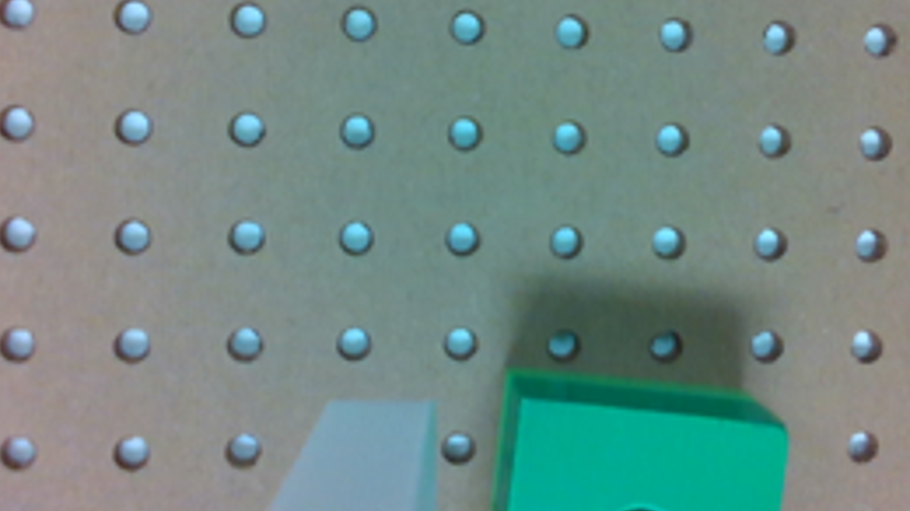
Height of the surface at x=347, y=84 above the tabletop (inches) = 0.0
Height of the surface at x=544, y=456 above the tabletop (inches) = 1.2
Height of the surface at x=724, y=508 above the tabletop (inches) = 1.2
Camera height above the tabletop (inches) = 10.1
